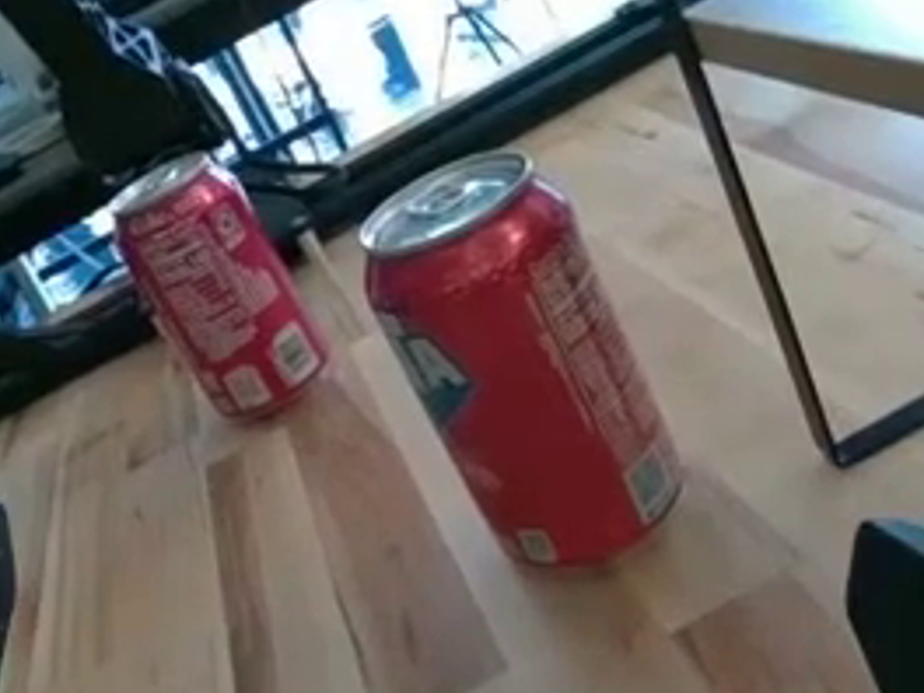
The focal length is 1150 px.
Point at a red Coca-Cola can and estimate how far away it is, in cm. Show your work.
Location: (208, 271)
Opposite edges: (158, 168), (279, 409)
Size in pixels = √((279 − 158)² + (409 − 168)²) = 270 px
Physical size ≈ 12.8 cm
Distance = focal length × physical size / size in pixels = 1150 × 12.8 / 270 = 54.5 cm
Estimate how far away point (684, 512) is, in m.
0.364
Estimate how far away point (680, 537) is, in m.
0.355
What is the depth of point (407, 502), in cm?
44.5
